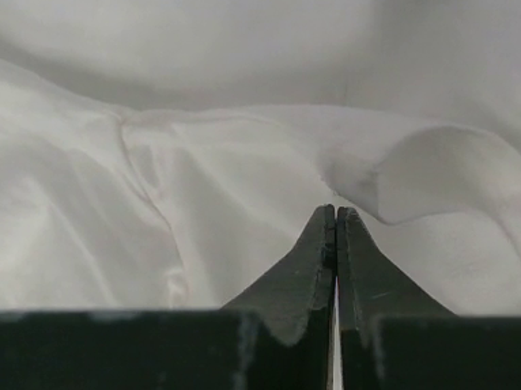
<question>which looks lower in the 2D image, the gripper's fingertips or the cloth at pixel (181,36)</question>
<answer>In the 2D image, the gripper's fingertips appear lower than the cloth at pixel (181,36).</answer>
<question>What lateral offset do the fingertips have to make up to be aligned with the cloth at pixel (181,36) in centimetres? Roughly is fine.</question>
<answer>From here, 5 cm left.</answer>
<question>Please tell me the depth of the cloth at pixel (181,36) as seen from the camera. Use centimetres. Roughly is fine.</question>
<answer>About 17 cm.</answer>
